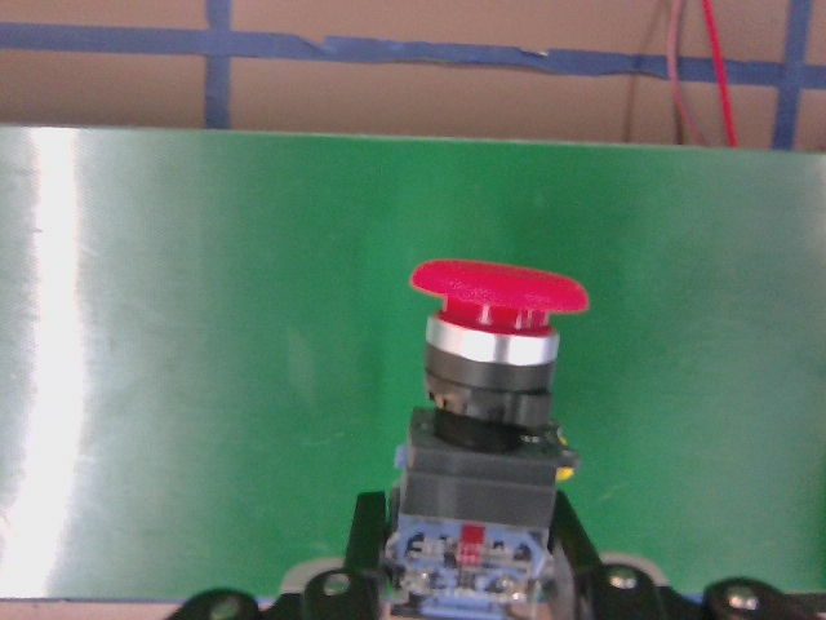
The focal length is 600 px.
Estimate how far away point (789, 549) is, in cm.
20.9
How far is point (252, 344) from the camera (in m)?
0.190
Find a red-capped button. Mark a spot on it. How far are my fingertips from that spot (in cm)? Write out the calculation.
Where the fingertips would meet: pixel (459, 526), depth ≈ 16.0 cm
Red-capped button: pixel (494, 297), depth ≈ 13.3 cm
Ahead = object depth - fingertip depth = 13.3 - 16.0 = -2.7 cm
Right of the fingertips ≈ 0.6 cm
Down from the fingertips ≈ -6.0 cm
Straight-line distance = √(ahead² + right² + down²) = √((-2.7)² + 0.6² + (-6.0)²) = 6.6 cm
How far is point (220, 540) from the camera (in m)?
0.196
